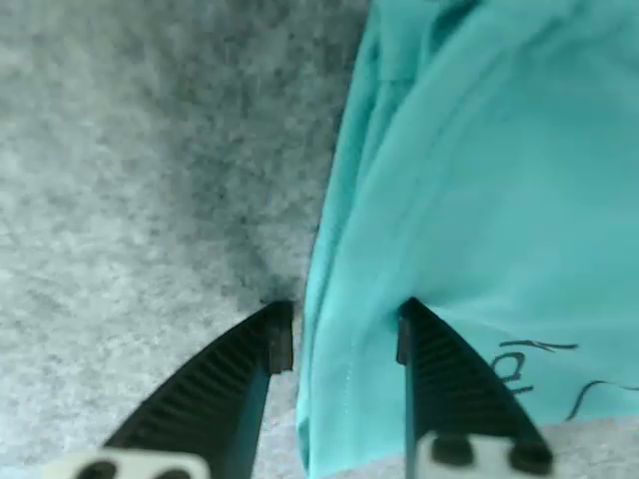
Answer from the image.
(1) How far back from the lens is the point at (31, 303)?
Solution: 0.103 m
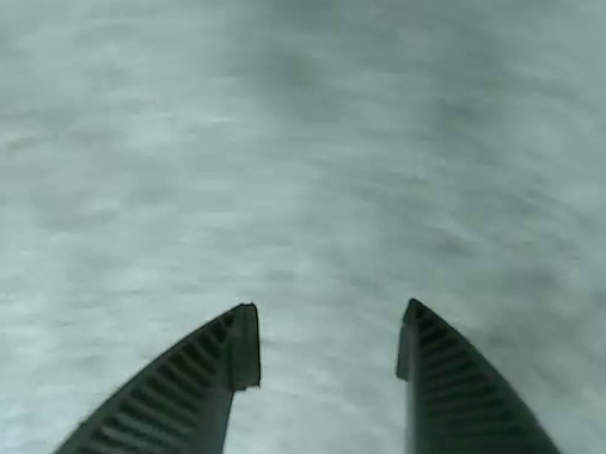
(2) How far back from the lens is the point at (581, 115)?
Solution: 0.170 m
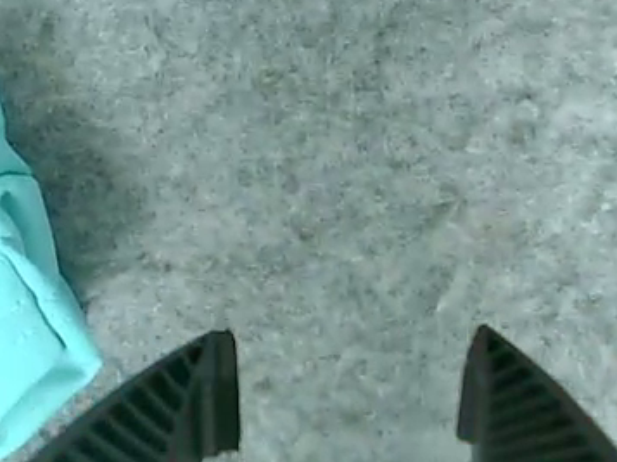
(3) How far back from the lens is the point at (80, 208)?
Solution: 0.212 m
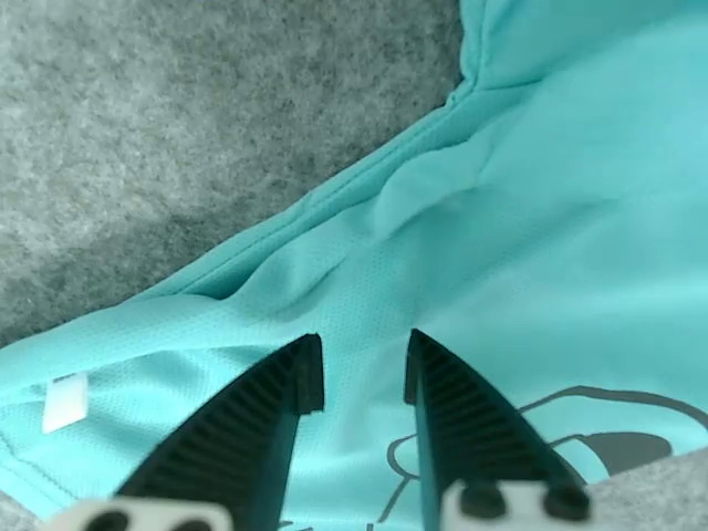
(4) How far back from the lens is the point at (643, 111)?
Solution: 0.115 m
